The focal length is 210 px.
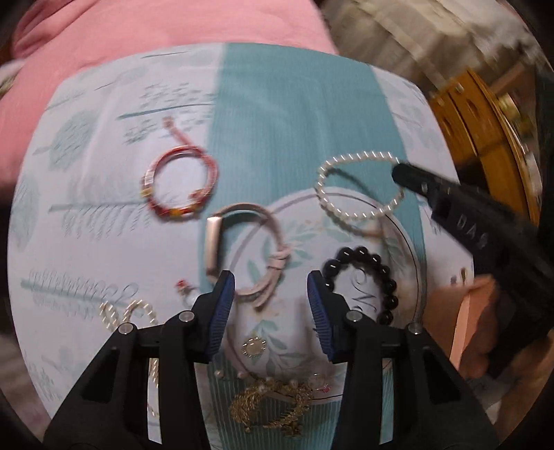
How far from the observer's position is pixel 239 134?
6.98 inches

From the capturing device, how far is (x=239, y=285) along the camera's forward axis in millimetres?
148

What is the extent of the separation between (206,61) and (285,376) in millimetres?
332

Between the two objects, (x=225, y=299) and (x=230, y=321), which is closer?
(x=225, y=299)

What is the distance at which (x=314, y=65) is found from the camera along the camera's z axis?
22.4cm

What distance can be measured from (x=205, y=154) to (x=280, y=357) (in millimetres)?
174

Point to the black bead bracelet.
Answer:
(366, 277)

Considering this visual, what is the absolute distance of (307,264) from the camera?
16.1cm

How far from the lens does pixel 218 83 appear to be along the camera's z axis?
0.621ft

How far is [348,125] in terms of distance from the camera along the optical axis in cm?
20.4

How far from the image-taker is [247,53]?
0.689 ft

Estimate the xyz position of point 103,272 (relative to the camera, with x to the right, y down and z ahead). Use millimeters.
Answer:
(-137, 44, 128)

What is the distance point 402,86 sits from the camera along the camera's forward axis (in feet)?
0.849

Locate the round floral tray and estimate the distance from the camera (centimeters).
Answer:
(409, 242), 18.4 centimeters

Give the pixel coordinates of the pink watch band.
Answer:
(242, 242)

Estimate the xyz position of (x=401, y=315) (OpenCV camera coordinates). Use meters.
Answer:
(0.127, 0.096, 0.164)

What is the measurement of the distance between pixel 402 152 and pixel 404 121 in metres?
0.064

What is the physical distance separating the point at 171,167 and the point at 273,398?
20.9 cm

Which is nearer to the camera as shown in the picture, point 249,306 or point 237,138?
point 249,306

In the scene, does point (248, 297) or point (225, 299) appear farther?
point (248, 297)
